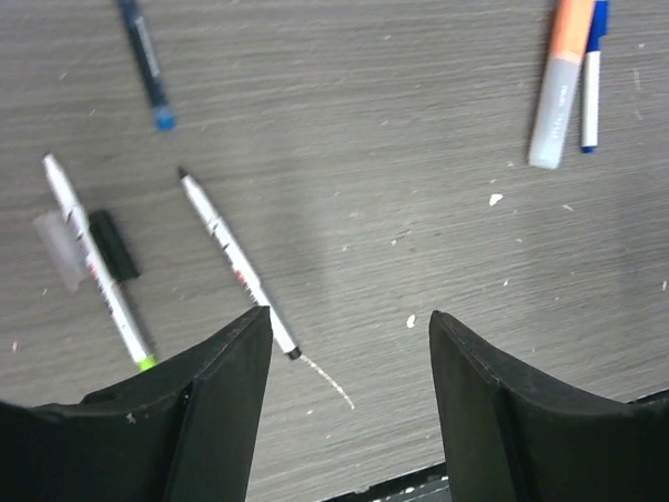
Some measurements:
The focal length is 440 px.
From the fingertips, the nearer of the orange cap and the orange-ended pen at pixel (548, 139) is the orange-ended pen.
Comparing the blue-ended pen at pixel (134, 21) with the thin white pen at pixel (215, 224), the fingertips are nearer to the thin white pen.
